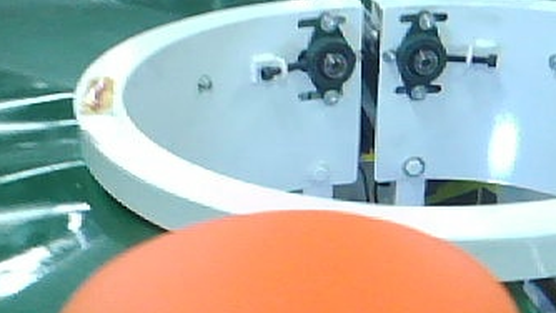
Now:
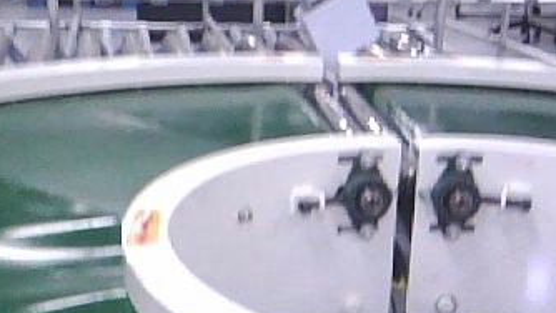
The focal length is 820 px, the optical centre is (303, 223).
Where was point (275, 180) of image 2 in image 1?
[234, 47]
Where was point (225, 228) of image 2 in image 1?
[185, 97]
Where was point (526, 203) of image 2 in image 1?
[492, 59]
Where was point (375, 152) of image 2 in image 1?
[336, 13]
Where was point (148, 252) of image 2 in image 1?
[104, 120]
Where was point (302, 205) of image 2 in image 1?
[263, 72]
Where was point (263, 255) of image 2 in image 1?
[229, 125]
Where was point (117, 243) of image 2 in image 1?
[73, 114]
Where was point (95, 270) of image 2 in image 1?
[56, 142]
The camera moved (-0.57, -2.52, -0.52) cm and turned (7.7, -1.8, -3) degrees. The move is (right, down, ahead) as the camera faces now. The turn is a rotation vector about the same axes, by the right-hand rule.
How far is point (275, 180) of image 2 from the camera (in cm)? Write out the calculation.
Match in image 1: (234, 47)
Lens distortion: small
Without the rotation = (234, 47) rotated by (-7.7, 1.8, 3) degrees = (267, 157)
Parallax in y = 157 - 180 = -23 px
Pixels from centre = 157 - 223 = -66 px
Depth = (focal length * move down - pixels from centre * move ahead) / parallax = (820 * (-2.52) - (-66) * (-0.52)) / (-23) = (-2066.4 - 34.32) / (-23) = -2100.72 / (-23) = 91.3 cm
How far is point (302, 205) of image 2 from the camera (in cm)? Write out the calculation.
Match in image 1: (263, 72)
Lens distortion: small
Without the rotation = (263, 72) rotated by (-7.7, 1.8, 3) degrees = (294, 183)
Parallax in y = 183 - 205 = -22 px
Pixels from centre = 183 - 223 = -40 px
Depth = (focal length * move down - pixels from centre * move ahead) / parallax = (820 * (-2.52) - (-40) * (-0.52)) / (-22) = (-2066.4 - 20.8) / (-22) = -2087.2 / (-22) = 94.9 cm
